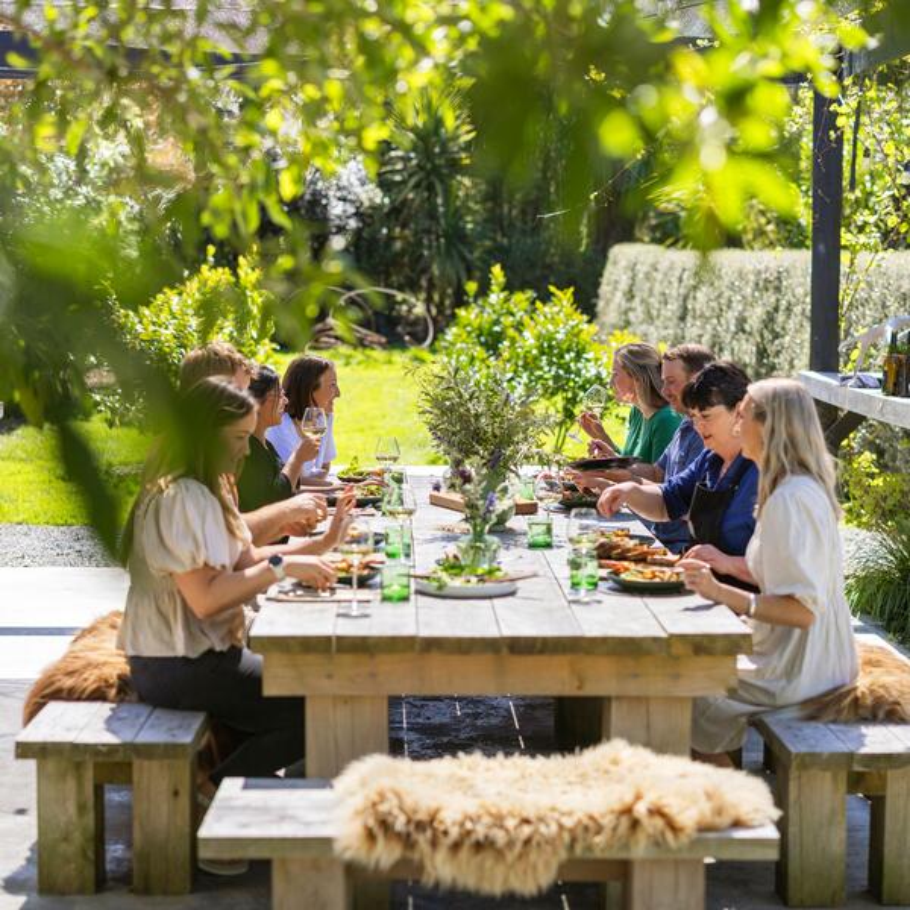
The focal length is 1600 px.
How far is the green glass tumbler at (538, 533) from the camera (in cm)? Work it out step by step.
Endpoints: (540, 514), (540, 549)
True span ≈ 10.4 cm
Apparent span = 549 − 514 = 35 px
Distance from the camera = focal length × true span / apparent span = 1600 × 10.4 / 35 = 475.4 cm
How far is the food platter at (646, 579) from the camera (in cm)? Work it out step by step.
Endpoints: (610, 580), (682, 580)
True span ≈ 18.2 cm
Apparent span = 682 − 610 = 72 px
Distance from the camera = focal length × true span / apparent span = 1600 × 18.2 / 72 = 404.4 cm
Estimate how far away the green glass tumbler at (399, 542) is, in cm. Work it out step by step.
Endpoints: (398, 521), (398, 560)
True span ≈ 10.5 cm
Apparent span = 560 − 521 = 39 px
Distance from the camera = focal length × true span / apparent span = 1600 × 10.5 / 39 = 430.8 cm
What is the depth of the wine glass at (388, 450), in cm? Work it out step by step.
Endpoints: (387, 436), (387, 467)
True span ≈ 11.3 cm
Apparent span = 467 − 436 = 31 px
Distance from the camera = focal length × true span / apparent span = 1600 × 11.3 / 31 = 583.2 cm
